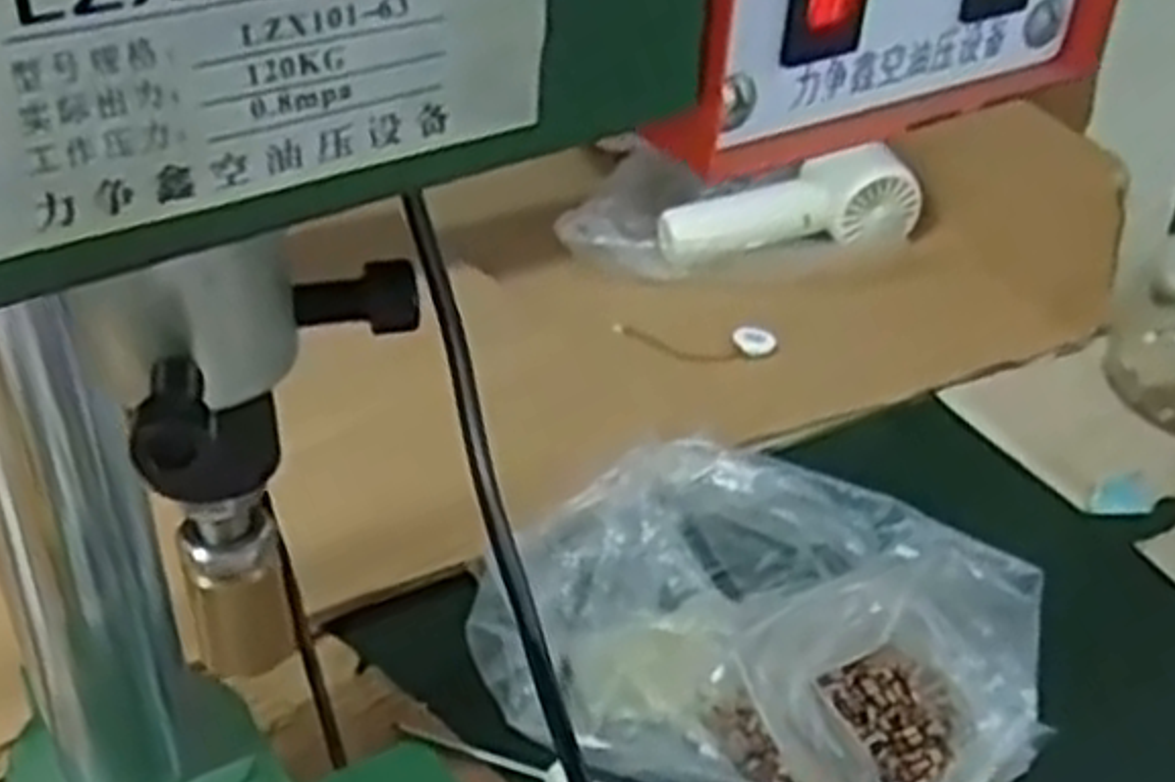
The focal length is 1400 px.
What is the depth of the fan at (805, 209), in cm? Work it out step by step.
Endpoints: (657, 220), (922, 188)
True size ~ 15.4 cm
Size in the image = sqrt((922 - 657)**2 + (220 - 188)**2) = 267 px
Depth = focal length * true size / size in the image = 1400 * 15.4 / 267 = 80.7 cm
